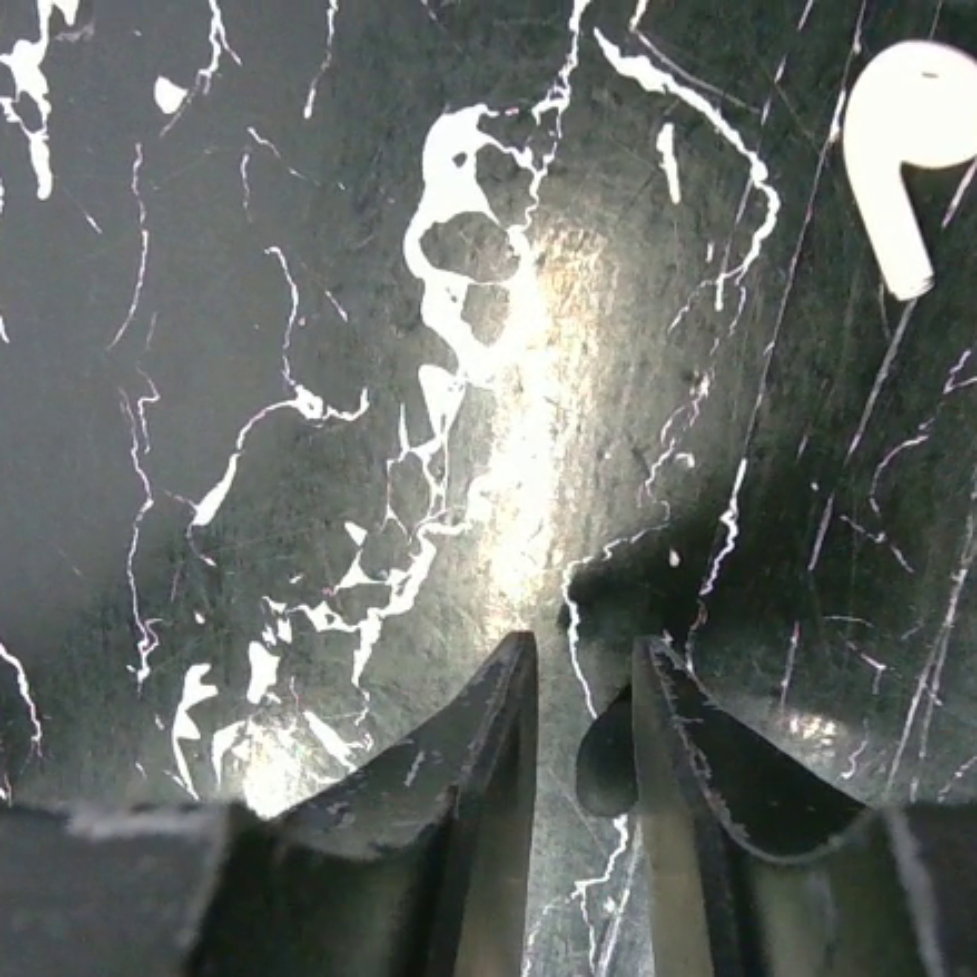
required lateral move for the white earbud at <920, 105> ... right
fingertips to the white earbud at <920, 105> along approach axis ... 3.2 cm
